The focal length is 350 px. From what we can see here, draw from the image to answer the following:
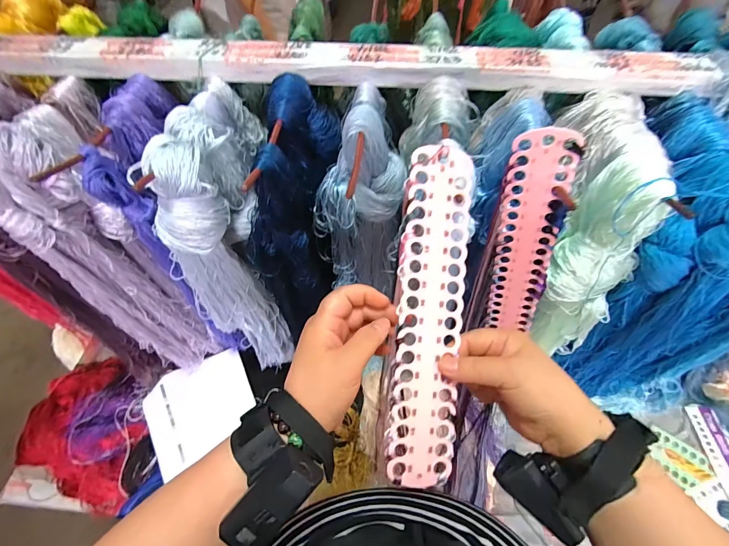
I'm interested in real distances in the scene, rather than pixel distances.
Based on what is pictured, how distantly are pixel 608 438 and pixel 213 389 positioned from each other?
769mm

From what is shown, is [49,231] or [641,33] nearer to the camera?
[49,231]

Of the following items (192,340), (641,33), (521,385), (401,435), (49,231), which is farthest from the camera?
(192,340)

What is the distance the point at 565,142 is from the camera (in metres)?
0.31

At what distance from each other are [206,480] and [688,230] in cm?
52.7

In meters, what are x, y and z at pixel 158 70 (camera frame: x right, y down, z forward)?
(-0.277, -0.272, 0.466)

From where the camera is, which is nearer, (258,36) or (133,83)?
(133,83)

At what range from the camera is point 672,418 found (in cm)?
77.6

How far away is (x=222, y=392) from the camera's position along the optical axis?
802 millimetres

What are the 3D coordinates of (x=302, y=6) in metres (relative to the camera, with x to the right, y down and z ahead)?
(-0.094, -0.405, 0.527)

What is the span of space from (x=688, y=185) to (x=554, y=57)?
0.719 feet

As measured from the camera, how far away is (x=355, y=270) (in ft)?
2.04

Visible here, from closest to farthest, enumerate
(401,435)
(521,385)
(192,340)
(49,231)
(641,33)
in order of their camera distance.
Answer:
(521,385), (401,435), (49,231), (641,33), (192,340)

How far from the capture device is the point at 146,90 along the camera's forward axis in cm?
45.6

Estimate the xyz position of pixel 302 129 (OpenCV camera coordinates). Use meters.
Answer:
(-0.081, -0.187, 0.450)

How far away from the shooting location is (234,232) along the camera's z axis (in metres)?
0.48

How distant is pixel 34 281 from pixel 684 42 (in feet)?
3.54

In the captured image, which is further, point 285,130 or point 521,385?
point 285,130

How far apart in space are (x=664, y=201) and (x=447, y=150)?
0.743 feet

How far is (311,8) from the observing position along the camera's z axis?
20.91 inches

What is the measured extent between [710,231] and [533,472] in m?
0.31

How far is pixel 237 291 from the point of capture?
1.696 ft

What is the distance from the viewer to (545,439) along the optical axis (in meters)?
0.28
